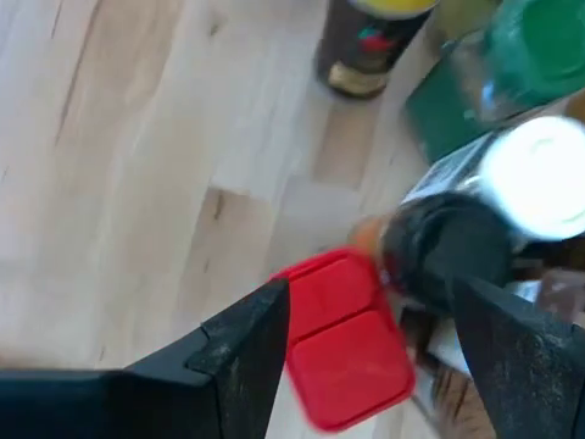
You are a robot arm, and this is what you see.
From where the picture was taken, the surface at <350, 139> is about 240 mm away.
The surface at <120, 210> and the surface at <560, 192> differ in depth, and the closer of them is the surface at <560, 192>.
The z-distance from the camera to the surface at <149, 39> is 241 mm.
